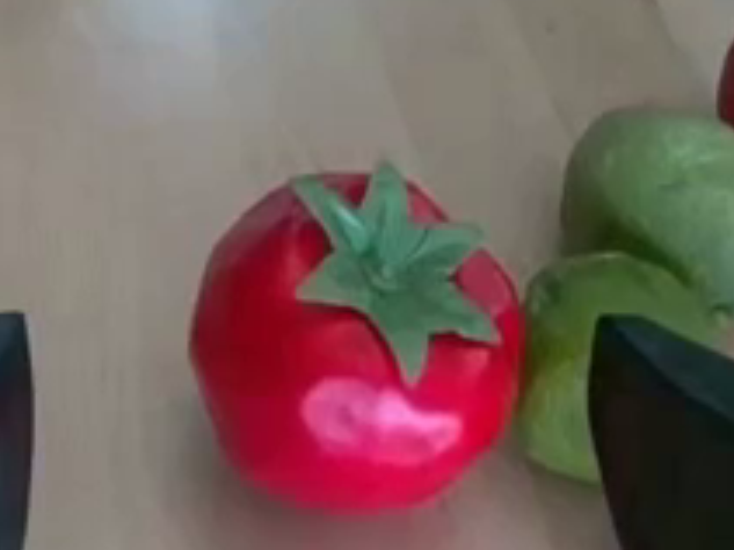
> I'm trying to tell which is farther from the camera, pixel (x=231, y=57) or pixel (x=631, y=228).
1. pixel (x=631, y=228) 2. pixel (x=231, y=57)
2
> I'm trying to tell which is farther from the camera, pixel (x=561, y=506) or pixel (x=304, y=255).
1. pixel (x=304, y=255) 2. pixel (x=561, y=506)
2
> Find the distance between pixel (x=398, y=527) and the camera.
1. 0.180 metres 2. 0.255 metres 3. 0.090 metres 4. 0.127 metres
2
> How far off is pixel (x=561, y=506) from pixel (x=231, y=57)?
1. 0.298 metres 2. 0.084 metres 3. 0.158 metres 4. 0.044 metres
3
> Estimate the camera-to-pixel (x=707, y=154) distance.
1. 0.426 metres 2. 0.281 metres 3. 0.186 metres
2
